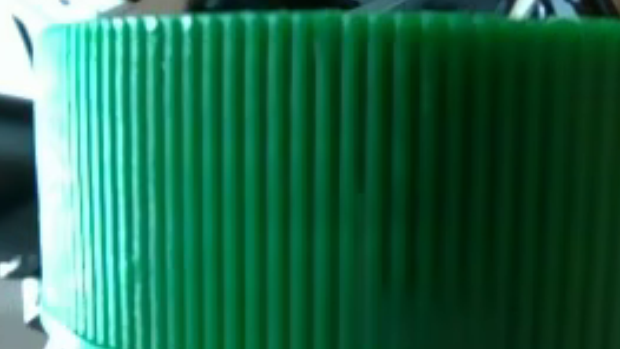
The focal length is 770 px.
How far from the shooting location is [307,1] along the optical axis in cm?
28.3

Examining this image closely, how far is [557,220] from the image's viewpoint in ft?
0.163

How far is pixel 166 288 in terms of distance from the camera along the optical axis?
58mm

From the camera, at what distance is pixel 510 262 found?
50 millimetres

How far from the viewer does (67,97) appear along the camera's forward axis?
2.58 inches

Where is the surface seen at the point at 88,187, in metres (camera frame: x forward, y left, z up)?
(0.063, 0.017, -0.001)

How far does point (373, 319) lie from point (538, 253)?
0.040ft

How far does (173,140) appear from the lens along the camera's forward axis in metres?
0.057

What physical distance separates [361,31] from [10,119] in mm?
239

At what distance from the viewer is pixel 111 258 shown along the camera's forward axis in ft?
0.202

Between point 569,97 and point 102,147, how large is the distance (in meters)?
0.035

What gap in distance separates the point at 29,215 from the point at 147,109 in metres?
0.228

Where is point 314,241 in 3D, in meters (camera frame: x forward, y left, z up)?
(0.053, 0.000, -0.005)

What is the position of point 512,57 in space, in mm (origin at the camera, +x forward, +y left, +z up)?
(49, -13, 8)

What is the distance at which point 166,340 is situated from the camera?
5.8cm

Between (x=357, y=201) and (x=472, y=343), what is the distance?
0.012 metres

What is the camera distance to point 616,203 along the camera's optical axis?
0.166ft
